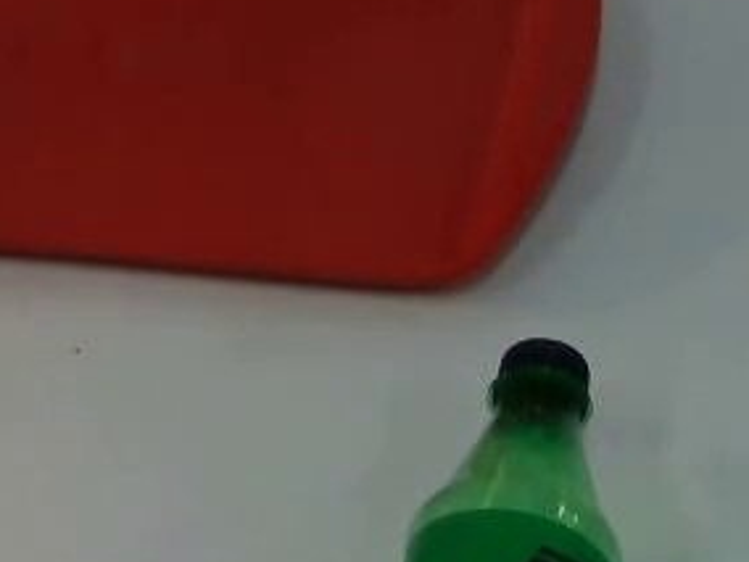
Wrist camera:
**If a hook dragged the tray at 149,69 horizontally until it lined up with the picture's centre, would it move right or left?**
right

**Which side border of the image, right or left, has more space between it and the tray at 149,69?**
right

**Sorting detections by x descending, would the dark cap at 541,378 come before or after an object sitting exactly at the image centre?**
before

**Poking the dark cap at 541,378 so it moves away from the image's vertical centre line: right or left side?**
left

